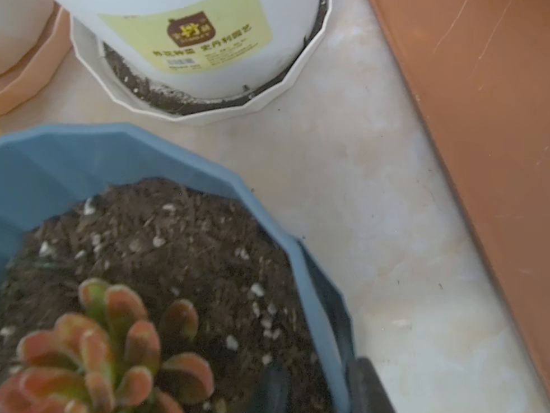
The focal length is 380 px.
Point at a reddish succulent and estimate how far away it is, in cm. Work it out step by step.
Location: (89, 407)
Endpoints: (18, 371), (211, 371)
Span in pixels = 211 − 18 = 193 px
Physical span ≈ 5.4 cm
Distance = focal length × physical span / span in pixels = 380 × 5.4 / 193 = 10.6 cm
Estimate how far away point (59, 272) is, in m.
0.120
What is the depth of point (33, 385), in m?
0.101
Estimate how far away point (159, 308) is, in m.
0.115
